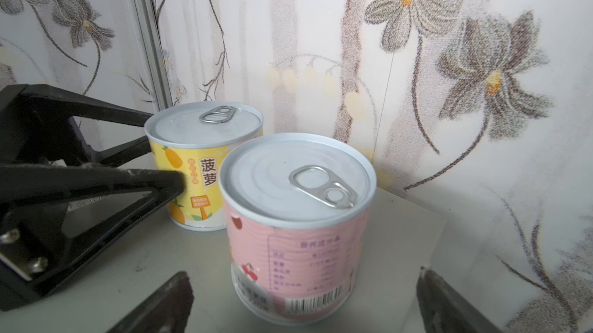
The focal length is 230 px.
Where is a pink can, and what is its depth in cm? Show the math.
Position in the image: (297, 187)
Edges: (229, 236), (367, 219)
Size in pixels = √((367 − 229)² + (236 − 219)²) = 139 px
Actual size ≈ 6.1 cm
Distance = focal length × actual size / size in pixels = 230 × 6.1 / 139 = 10.1 cm
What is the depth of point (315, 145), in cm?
13.7
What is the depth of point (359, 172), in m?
0.115
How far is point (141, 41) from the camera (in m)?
0.577
